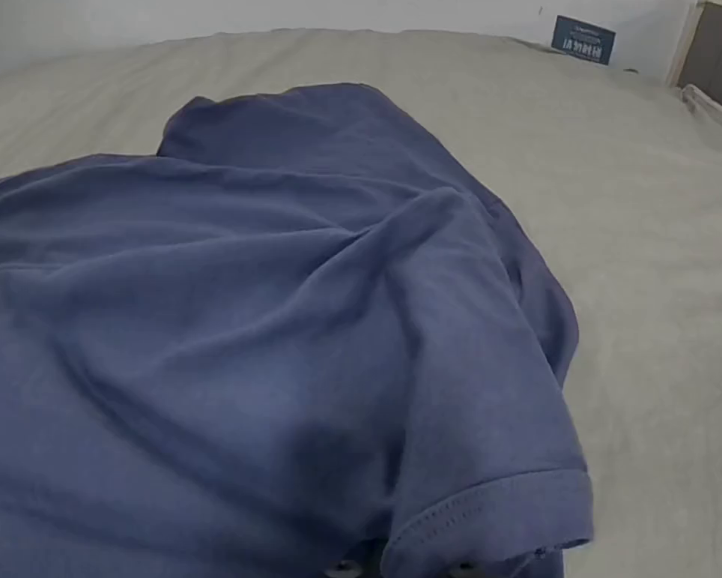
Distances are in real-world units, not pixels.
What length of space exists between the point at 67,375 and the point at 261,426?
0.093m

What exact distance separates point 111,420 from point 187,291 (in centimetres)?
6.4

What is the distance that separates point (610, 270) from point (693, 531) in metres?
0.150

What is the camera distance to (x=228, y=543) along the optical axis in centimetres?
11.2

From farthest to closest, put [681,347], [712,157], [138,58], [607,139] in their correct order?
[138,58], [712,157], [607,139], [681,347]

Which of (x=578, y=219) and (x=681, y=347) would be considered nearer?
(x=681, y=347)

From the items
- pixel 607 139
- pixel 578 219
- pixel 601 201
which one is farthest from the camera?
pixel 607 139

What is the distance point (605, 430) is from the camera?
0.459ft

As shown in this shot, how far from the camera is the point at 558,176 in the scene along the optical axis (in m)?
0.295

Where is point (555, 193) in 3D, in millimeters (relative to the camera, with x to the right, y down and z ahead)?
(133, -70, 274)

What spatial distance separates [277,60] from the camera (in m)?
0.530

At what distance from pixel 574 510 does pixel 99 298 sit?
0.203m

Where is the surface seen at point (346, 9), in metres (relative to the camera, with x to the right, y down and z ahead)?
(-0.055, -0.692, 0.924)

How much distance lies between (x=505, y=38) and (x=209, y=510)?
1.156m

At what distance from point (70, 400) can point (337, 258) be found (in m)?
0.126

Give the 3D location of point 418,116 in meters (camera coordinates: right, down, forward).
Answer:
(0.047, -0.154, 0.359)

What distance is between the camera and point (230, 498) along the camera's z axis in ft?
0.400

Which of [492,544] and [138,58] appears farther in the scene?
[138,58]

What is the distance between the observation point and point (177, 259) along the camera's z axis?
0.184 metres

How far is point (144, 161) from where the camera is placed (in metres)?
0.255

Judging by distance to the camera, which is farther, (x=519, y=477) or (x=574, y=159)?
(x=574, y=159)

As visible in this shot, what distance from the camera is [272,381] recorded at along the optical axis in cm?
15.0

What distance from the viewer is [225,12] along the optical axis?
920 mm
